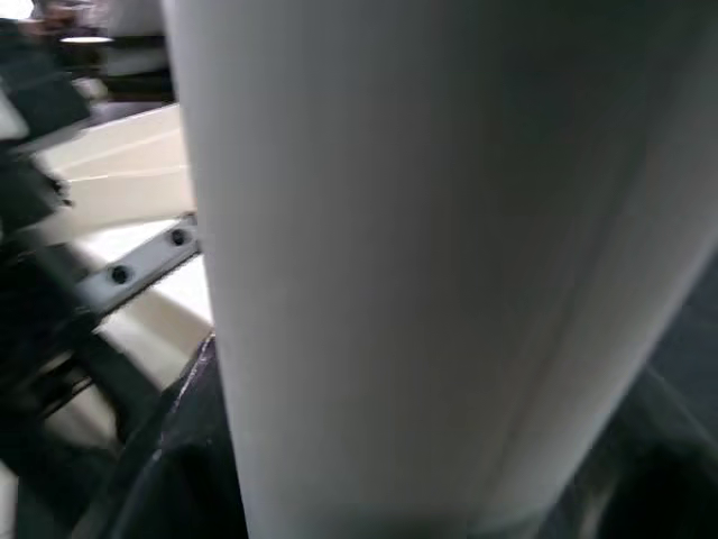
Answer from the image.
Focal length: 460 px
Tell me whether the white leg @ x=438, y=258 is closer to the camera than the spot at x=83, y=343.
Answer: yes
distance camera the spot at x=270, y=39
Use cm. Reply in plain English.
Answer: The spot at x=270, y=39 sits 4.3cm from the camera.
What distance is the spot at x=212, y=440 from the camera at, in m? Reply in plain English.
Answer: From the lens, the spot at x=212, y=440 is about 0.059m away.
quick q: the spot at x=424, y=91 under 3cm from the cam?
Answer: no
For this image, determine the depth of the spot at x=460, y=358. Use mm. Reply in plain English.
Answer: The spot at x=460, y=358 has a depth from the camera of 55mm.
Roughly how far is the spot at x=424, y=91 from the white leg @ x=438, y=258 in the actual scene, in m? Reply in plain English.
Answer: The segment joining the spot at x=424, y=91 and the white leg @ x=438, y=258 has a length of 0.017m.
